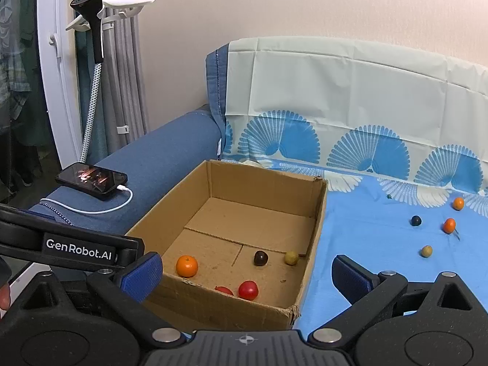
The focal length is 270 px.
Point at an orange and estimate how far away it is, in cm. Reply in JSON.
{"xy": [186, 266], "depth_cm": 44.0}
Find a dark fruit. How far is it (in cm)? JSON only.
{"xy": [261, 256], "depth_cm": 47.7}
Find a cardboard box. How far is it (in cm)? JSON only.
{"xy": [227, 212], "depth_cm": 61.7}
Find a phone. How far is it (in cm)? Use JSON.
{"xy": [96, 180], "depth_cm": 45.8}
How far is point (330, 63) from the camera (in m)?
0.729
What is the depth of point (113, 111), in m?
0.910
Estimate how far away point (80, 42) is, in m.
0.792
